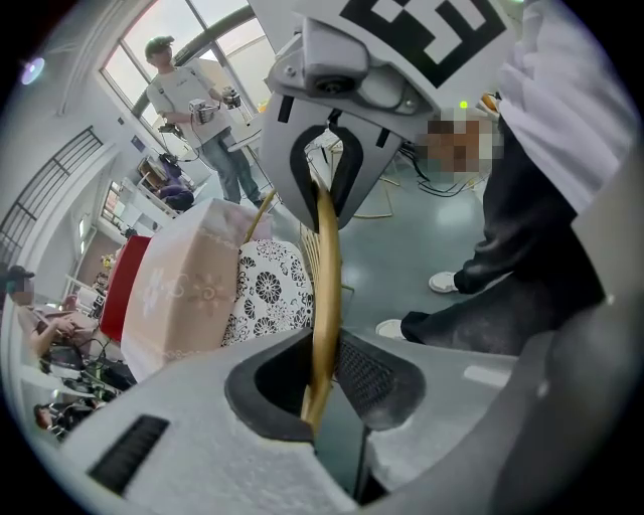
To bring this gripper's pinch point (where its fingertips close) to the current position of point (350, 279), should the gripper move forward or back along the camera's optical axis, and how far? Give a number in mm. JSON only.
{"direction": "forward", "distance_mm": 744}

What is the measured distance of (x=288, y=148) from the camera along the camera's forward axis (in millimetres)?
85

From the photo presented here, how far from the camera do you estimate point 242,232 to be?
51.7 centimetres

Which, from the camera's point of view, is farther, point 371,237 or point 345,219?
point 371,237

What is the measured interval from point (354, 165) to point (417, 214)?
1.035 metres

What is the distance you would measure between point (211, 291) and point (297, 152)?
1.444 feet

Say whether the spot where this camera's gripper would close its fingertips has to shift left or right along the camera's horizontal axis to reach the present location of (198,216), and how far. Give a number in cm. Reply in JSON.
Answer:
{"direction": "left", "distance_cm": 38.6}

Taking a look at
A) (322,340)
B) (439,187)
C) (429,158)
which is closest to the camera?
(322,340)

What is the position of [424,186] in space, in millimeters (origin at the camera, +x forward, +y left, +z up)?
(999, -799, 536)

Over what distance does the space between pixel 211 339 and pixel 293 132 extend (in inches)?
19.53

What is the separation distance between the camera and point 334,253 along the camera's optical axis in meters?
0.109

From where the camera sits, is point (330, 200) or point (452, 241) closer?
point (330, 200)

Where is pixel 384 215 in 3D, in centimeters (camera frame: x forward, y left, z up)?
(97.6, -42.9, 26.8)

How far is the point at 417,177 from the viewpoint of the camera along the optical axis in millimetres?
1058

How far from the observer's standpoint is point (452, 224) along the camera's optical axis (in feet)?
2.632

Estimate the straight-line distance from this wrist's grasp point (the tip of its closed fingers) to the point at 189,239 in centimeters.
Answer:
45.0

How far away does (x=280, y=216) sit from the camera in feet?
4.272

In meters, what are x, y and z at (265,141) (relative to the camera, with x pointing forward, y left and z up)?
(0.080, 0.036, 0.072)

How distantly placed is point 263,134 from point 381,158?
0.082 meters

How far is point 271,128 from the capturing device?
2.92 inches

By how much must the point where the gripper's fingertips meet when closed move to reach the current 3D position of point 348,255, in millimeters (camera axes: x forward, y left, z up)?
(815, -156, 47)

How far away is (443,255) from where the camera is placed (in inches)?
29.19

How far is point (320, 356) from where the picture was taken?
3.74 inches

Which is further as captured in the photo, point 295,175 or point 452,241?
point 452,241

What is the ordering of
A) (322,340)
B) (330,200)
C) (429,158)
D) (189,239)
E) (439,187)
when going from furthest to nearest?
1. (429,158)
2. (439,187)
3. (189,239)
4. (330,200)
5. (322,340)

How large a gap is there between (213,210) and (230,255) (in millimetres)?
155
